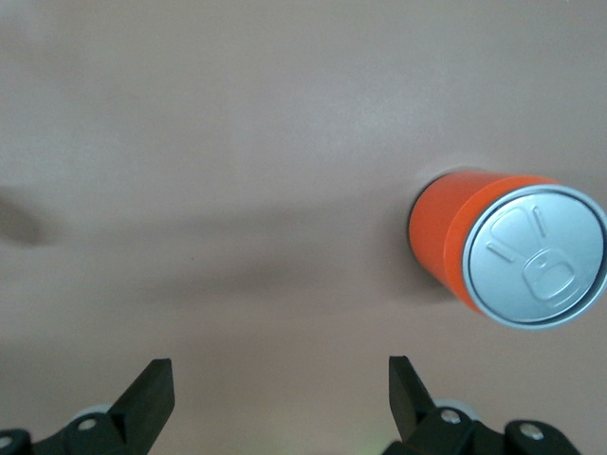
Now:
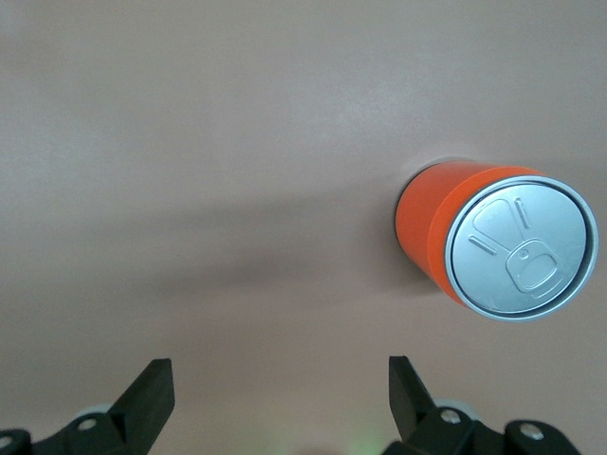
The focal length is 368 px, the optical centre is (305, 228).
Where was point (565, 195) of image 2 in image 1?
[583, 205]
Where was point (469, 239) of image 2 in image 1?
[486, 247]
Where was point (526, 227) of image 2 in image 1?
[543, 236]
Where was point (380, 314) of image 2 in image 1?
[392, 321]
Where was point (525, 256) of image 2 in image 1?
[542, 264]
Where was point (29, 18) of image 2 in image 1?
[56, 26]
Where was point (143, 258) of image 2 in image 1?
[158, 261]
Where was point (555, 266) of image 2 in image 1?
[572, 275]
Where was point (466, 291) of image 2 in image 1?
[483, 298]
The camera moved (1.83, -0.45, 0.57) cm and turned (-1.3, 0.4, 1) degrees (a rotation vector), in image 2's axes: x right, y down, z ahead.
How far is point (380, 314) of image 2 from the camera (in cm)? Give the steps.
In image 1: (392, 321)
Lens distortion: small
With the camera's turn undone = (392, 321) rotated by (1.3, -0.4, -1) degrees = (390, 311)
Shift in x = 390 - 380 = 10 px
Pixels from centre = 390 - 305 = 85 px
Depth = (focal length * move right - pixels from centre * move ahead) / shift = (368 * 1.83 - 85 * 0.57) / 10 = (673.44 - 48.45) / 10 = 624.99 / 10 = 62.5 cm
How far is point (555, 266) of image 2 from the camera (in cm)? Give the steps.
In image 1: (572, 275)
Lens distortion: small
With the camera's turn undone = (572, 275) rotated by (1.3, -0.4, -1) degrees = (568, 262)
Shift in x = 568 - 555 = 13 px
Pixels from centre = 568 - 305 = 263 px
Depth = (focal length * move right - pixels from centre * move ahead) / shift = (368 * 1.83 - 263 * 0.57) / 13 = (673.44 - 149.91) / 13 = 523.53 / 13 = 40.3 cm
